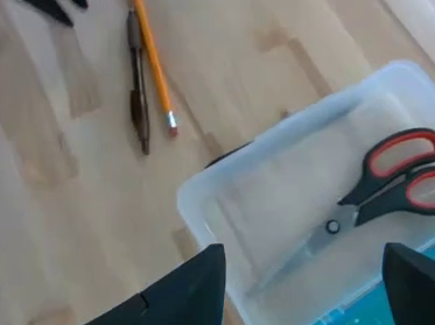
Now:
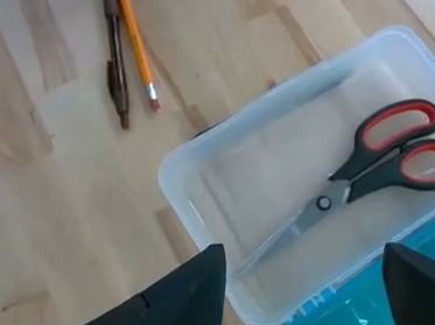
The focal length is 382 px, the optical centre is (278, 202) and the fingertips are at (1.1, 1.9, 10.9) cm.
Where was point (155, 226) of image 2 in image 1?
[173, 247]
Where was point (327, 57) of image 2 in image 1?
[336, 89]
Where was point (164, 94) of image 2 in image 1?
[182, 122]
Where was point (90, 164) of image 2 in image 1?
[112, 187]
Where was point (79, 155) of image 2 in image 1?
[103, 178]
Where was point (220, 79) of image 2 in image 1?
[236, 108]
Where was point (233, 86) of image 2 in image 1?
[247, 115]
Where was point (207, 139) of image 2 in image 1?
[222, 166]
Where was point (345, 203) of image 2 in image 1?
[354, 227]
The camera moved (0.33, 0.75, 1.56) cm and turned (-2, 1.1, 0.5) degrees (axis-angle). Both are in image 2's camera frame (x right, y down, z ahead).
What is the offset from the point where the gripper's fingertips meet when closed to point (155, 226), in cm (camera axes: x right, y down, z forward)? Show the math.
In image 1: (173, 247)
Lens distortion: small
Without the rotation = (173, 247) rotated by (2, -1.1, -0.5) degrees = (166, 235)
Disparity in x = 166 - 155 = 11 px
Pixels from centre = 166 - 278 = -112 px
Depth = (focal length · move right - pixels from centre · move ahead) / disparity = (382 · 0.33 - (-112) · 1.56) / 11 = (126.06 - (-174.72)) / 11 = 300.78 / 11 = 27.3 cm
Right of the camera = (x - centre x) · depth / focal length = (155 - 278) · 27.3 / 382 = -8.8 cm
Down from the camera = (y - centre y) · depth / focal length = (226 - 202) · 27.3 / 382 = 1.7 cm
Offset = (right, down, depth) - fingertips = (-8.8, 1.7, 27.3) - (1.1, 1.9, 10.9) = (-9.9, -0.2, 16.4) cm
Between the fingers? no
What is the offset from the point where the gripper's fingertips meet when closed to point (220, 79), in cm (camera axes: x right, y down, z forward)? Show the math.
In image 1: (236, 108)
Lens distortion: small
Without the rotation = (236, 108) rotated by (2, -1.1, -0.5) degrees = (227, 94)
Disparity in y = 94 - 79 = 15 px
Pixels from centre = 94 - 202 = -108 px
Depth = (focal length · move down - pixels from centre · move ahead) / disparity = (382 · 0.75 - (-108) · 1.56) / 15 = (286.5 - (-168.48)) / 15 = 454.98 / 15 = 30.3 cm
Right of the camera = (x - centre x) · depth / focal length = (220 - 278) · 30.3 / 382 = -4.6 cm
Down from the camera = (y - centre y) · depth / focal length = (79 - 202) · 30.3 / 382 = -9.8 cm
Offset = (right, down, depth) - fingertips = (-4.6, -9.8, 30.3) - (1.1, 1.9, 10.9) = (-5.7, -11.7, 19.4) cm
Between the fingers? no
